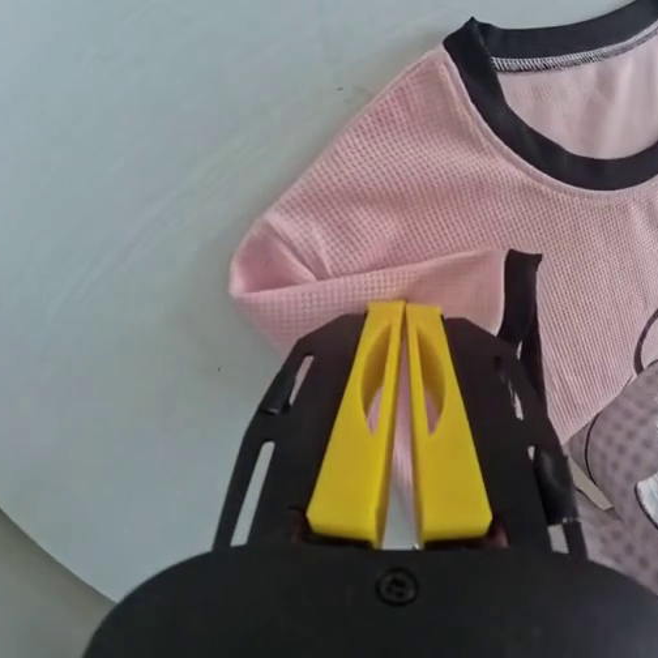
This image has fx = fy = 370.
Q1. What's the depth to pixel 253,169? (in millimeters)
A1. Its depth is about 167 millimeters.

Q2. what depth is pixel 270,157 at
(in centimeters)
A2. It's about 17 centimeters away.

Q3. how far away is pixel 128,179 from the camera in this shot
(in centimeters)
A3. Close to 17 centimeters.

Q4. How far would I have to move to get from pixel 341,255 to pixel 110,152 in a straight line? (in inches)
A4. Roughly 5 inches.

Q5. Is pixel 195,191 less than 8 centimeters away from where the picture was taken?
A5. No.

